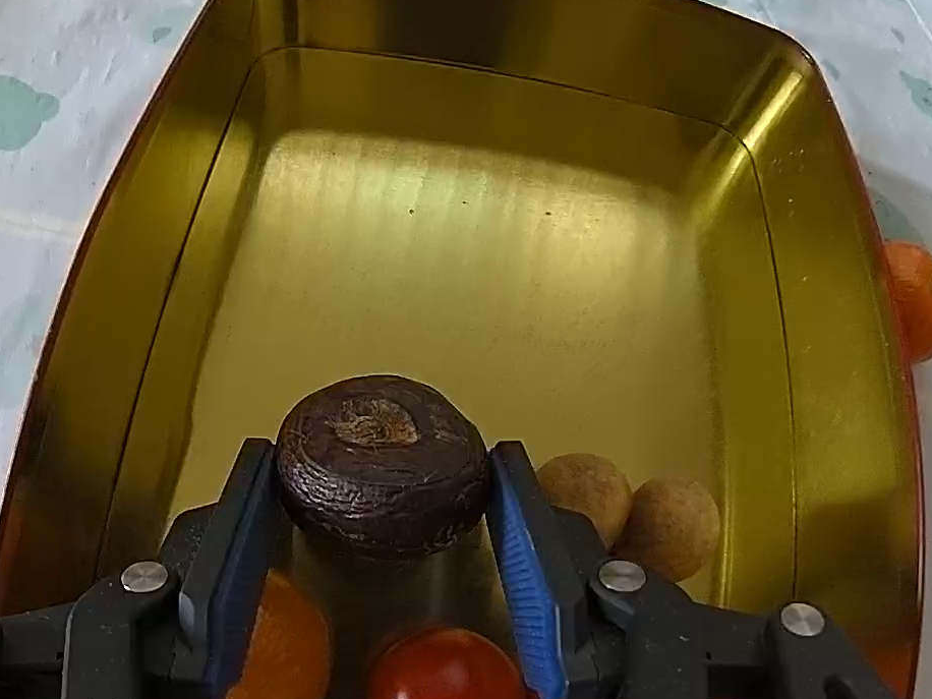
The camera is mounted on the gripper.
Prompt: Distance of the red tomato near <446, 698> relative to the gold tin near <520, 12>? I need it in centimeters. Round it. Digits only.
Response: 18

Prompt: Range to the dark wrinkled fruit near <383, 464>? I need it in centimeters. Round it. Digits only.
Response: 11

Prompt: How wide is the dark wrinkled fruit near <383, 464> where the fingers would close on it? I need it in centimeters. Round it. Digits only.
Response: 4

